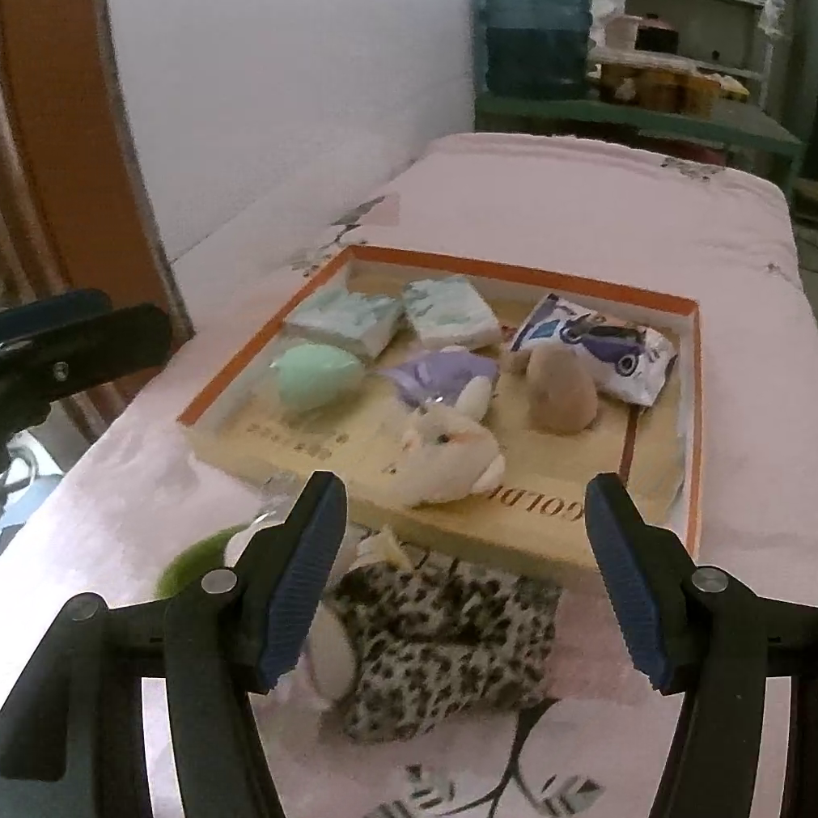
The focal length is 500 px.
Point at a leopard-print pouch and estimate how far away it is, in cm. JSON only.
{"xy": [445, 646], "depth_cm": 16.9}
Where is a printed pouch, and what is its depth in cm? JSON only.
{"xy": [600, 349], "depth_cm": 30.5}
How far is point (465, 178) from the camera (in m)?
0.63
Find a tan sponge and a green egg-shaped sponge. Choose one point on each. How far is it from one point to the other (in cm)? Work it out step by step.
Tan sponge: at (559, 392), depth ≈ 28.0 cm
Green egg-shaped sponge: at (311, 375), depth ≈ 29.6 cm
Gap across the image ≈ 14.8 cm
Depth gap = 29.6 - 28.0 = 1.6 cm
Straight-line distance = √(gap across the image² + depth gap²) = √(14.8² + 1.6²) = 14.9 cm
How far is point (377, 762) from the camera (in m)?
0.16
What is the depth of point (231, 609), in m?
0.07
